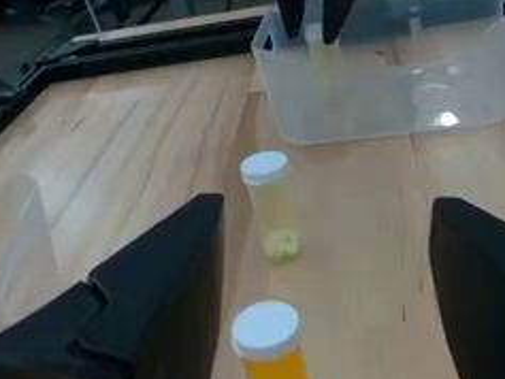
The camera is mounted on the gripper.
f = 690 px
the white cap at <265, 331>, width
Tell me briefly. 26 mm, roughly.
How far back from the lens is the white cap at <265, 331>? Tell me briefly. 262 mm or so.
